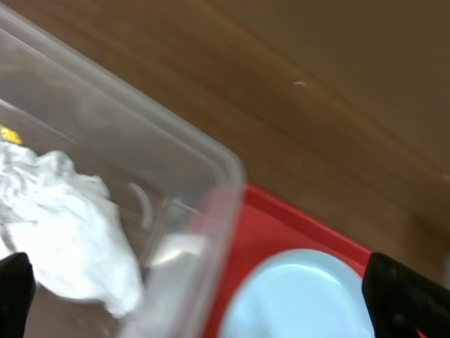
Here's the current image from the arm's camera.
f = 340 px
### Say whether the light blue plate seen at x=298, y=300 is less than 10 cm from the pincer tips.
no

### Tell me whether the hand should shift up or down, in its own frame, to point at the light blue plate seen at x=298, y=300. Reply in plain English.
In gripper coordinates, pointing straight at the light blue plate seen at x=298, y=300 requires the gripper to move down.

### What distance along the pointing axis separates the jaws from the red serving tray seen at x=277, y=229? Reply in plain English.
To be level with the red serving tray seen at x=277, y=229, the gripper must still advance 185 mm.

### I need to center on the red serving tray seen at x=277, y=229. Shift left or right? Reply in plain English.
Horizontally, the red serving tray seen at x=277, y=229 is offset from the gripper to the right.

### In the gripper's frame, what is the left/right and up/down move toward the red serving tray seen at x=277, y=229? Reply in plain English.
The sideways and vertical offset from the gripper's axis to the red serving tray seen at x=277, y=229 is 71 mm to the right and 136 mm down.

